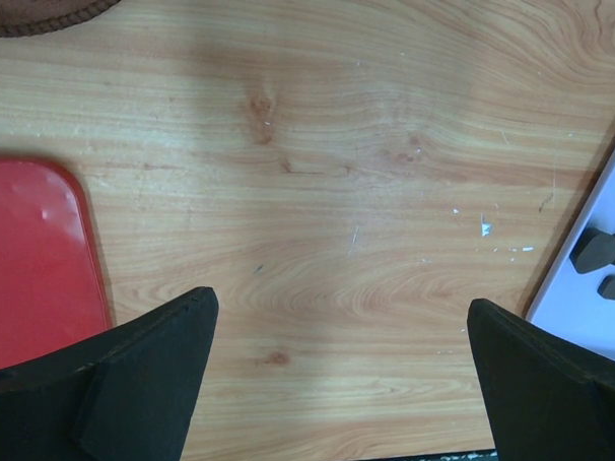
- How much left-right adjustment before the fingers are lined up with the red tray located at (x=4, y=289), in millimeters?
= left 197
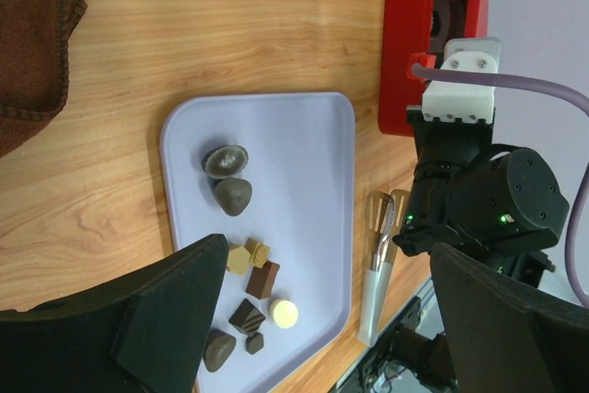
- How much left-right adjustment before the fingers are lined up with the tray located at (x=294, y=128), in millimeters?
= left 36
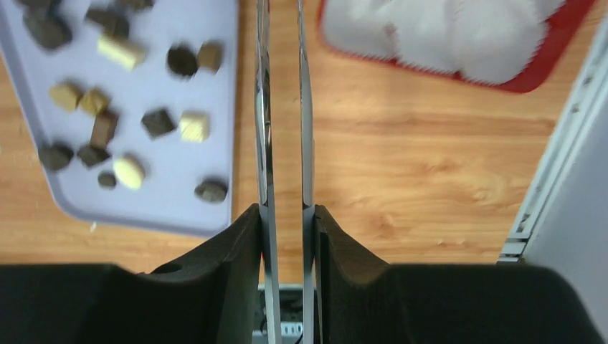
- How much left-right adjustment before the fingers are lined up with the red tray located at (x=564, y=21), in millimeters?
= right 203
